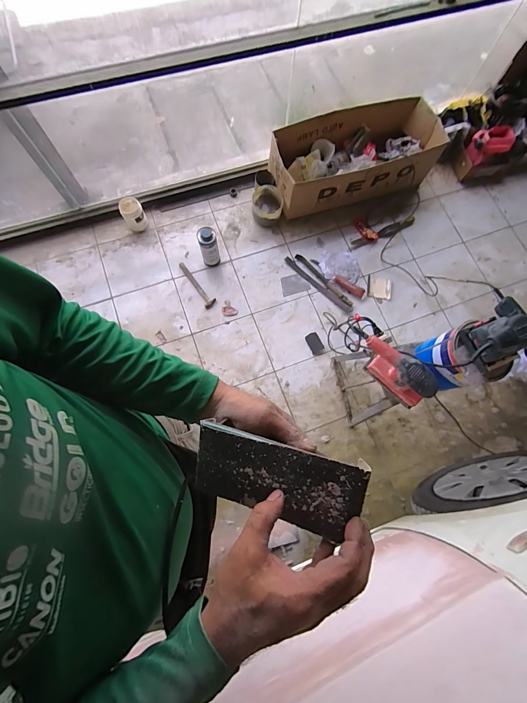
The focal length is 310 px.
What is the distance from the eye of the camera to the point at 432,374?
2.883 ft

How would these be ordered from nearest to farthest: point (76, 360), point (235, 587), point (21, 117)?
point (235, 587)
point (76, 360)
point (21, 117)

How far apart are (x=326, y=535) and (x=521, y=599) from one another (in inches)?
20.83

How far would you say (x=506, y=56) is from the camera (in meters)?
1.590

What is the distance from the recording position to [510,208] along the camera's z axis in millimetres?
1828

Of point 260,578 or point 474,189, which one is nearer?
point 260,578

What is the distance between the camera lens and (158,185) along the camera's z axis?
175.4 cm

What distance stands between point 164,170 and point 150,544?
282.8 centimetres

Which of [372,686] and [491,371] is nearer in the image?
[372,686]

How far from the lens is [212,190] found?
68.74 inches

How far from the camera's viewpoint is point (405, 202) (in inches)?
66.92

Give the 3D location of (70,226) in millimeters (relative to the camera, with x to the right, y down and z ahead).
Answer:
(-1057, -684, 1699)

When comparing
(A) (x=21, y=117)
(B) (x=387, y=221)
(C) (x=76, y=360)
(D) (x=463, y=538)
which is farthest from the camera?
(B) (x=387, y=221)

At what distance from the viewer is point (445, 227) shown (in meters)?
1.741

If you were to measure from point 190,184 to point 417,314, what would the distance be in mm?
1435

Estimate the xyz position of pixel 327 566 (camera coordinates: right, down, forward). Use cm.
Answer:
(5.5, 18.4, 26.5)

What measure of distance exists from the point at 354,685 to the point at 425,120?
2.107 m

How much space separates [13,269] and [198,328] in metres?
1.271

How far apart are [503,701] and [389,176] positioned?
70.24 inches

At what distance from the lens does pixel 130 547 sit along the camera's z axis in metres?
0.280

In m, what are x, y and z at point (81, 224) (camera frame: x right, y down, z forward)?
(-1.013, -0.703, 1.723)

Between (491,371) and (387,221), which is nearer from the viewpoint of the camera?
(491,371)

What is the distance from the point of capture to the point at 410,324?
1.617 metres
